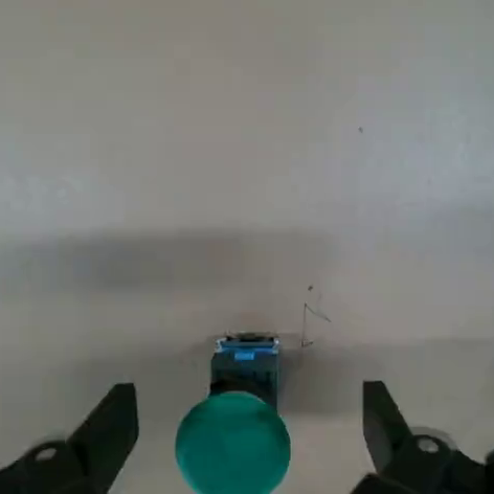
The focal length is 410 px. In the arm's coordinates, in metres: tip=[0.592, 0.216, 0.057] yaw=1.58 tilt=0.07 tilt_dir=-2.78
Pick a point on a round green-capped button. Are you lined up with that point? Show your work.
Round green-capped button: pixel (234, 442)
Going straight down, the gripper lands at: (253, 386)
Gap right in the picture ≈ -0.003 m
Gap up in the picture ≈ -0.005 m
Picture right, in the arm's axes = (cos(yaw), sin(yaw)) = (cos(1.58), sin(1.58)) = (-0.009, 1.000)
Picture up, in the arm's axes = (-sin(yaw), cos(yaw)) = (-1.000, -0.009)
Move = gap right × picture right + gap up × picture up = -0.003 × (-0.009, 1.000) + (-0.005) × (-1.000, -0.009) = (0.005, -0.003) m
Goal = tip + move = (0.592, 0.216) + (0.005, -0.003) = (0.597, 0.213) m
Length of the move = √(0.005² + (-0.003)²) = 0.006 m
Lined up (within 0.02 m)? 0.006 < 0.02, so yes
